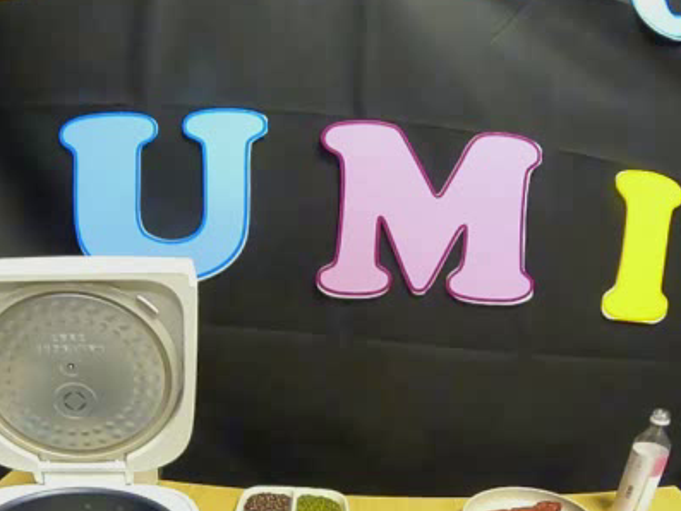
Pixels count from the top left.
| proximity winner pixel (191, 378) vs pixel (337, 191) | pixel (191, 378) |
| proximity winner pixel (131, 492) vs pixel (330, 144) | pixel (131, 492) |
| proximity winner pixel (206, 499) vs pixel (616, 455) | pixel (206, 499) |
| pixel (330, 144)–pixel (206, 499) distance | 0.645 m |
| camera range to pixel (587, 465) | 0.884 m |
